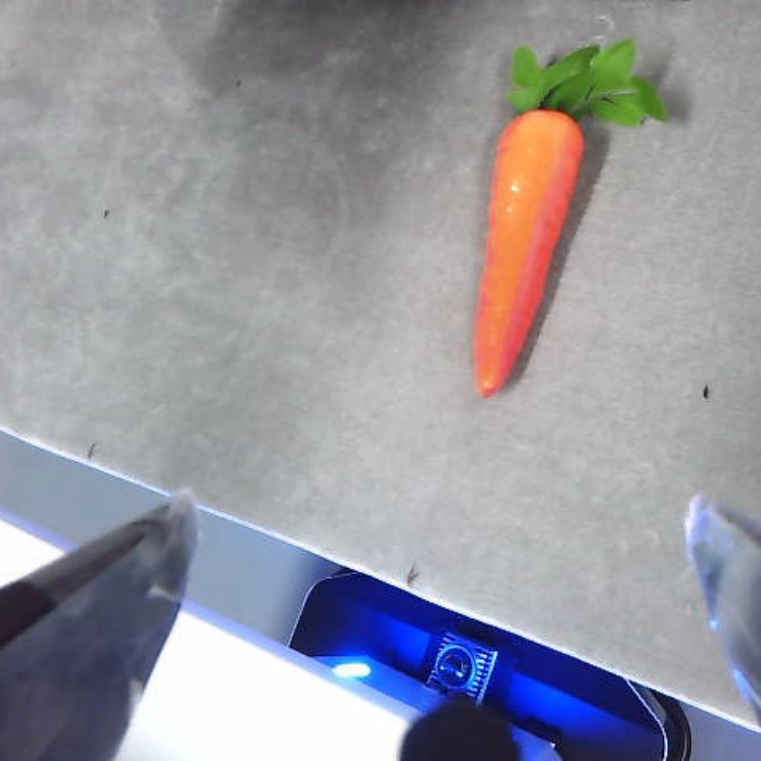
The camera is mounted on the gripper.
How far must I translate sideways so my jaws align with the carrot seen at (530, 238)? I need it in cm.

My estimate is 3.9 centimetres right.

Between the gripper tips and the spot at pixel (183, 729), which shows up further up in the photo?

The gripper tips are further up in the photo.

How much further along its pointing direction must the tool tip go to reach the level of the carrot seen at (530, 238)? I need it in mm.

223 millimetres or so.

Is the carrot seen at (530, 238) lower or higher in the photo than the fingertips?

In the photo, the carrot seen at (530, 238) appears higher than the fingertips.

